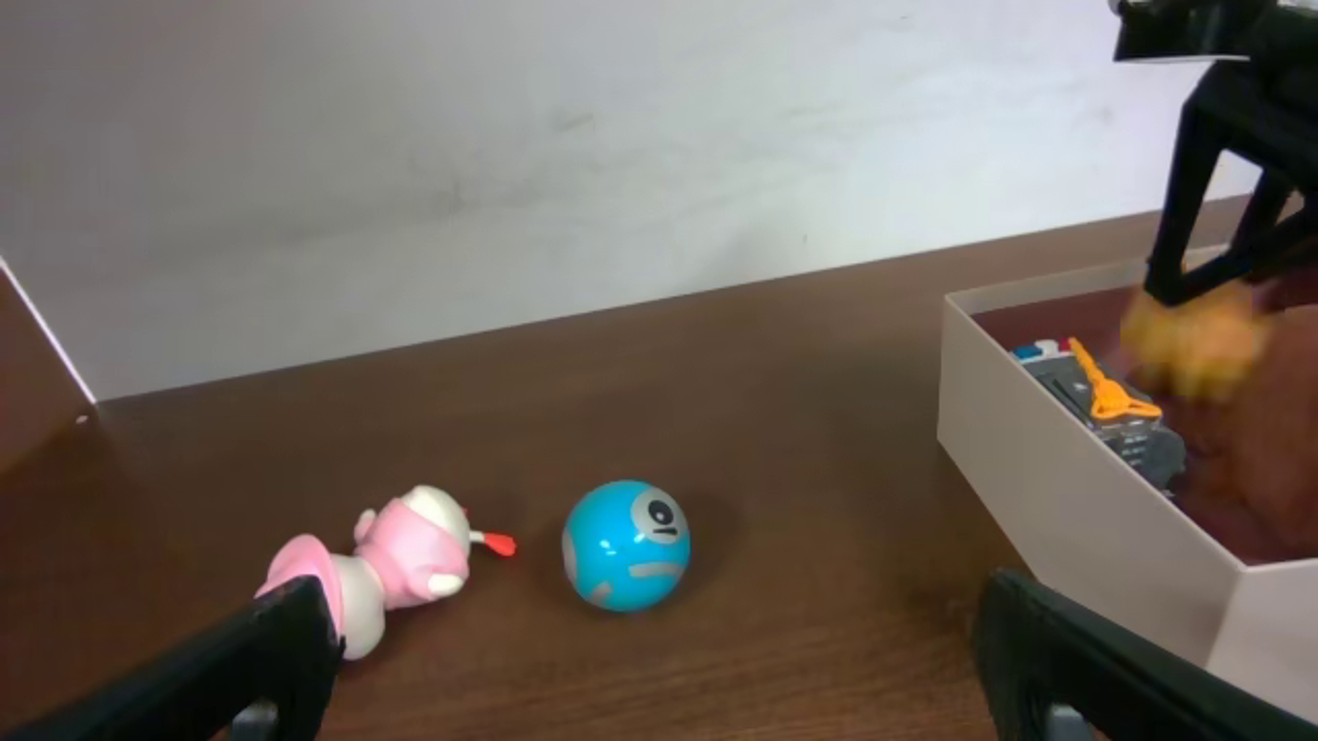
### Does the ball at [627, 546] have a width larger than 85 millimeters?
no

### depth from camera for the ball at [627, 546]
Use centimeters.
From the lens, the ball at [627, 546] is about 28.6 centimeters away.

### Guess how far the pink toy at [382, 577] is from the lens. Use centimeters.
The distance between the lens and the pink toy at [382, 577] is 31.9 centimeters.

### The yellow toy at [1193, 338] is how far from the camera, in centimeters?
Along the camera's viewing axis, the yellow toy at [1193, 338] is 30.1 centimeters out.

